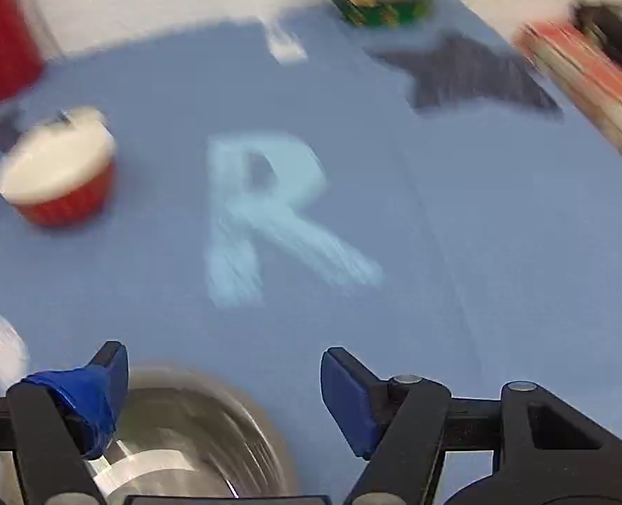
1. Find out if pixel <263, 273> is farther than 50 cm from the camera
no
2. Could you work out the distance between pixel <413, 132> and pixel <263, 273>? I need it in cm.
20.5 cm
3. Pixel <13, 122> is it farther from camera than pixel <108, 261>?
yes
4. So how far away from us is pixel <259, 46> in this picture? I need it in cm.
65.7 cm
